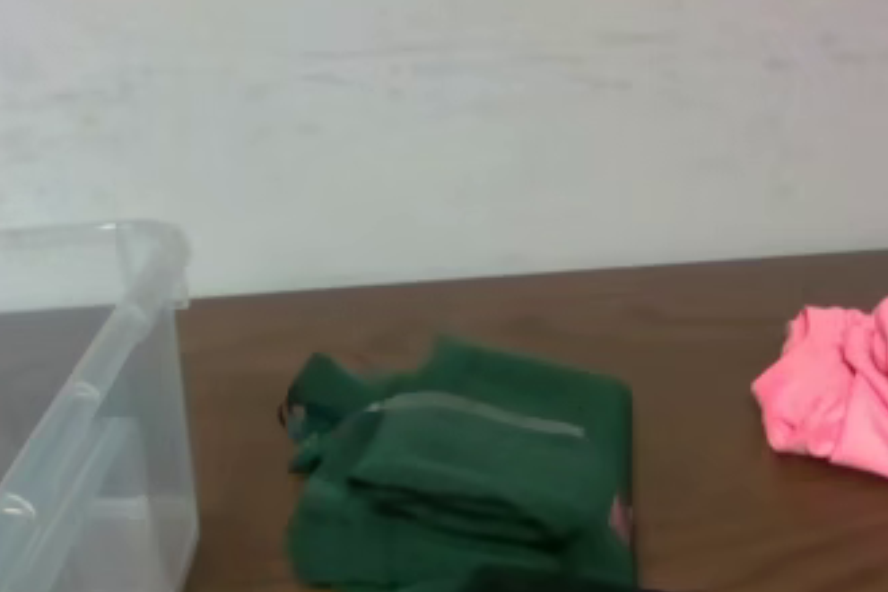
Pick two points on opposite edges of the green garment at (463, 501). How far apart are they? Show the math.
True size ≈ 12.8 cm
Edge pixels: (296, 505), (624, 498)
Size in the image = √((624 − 296)² + (505 − 498)²) = 328 px
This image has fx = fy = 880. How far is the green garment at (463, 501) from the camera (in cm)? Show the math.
Distance from the camera = focal length × true size / size in the image = 880 × 12.8 / 328 = 34.3 cm
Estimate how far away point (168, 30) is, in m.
0.515
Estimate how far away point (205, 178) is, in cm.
56.3
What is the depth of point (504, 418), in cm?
37.1
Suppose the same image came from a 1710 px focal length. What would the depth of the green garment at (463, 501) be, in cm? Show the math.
Distance from the camera = focal length × true size / size in the image = 1710 × 12.8 / 328 = 66.7 cm
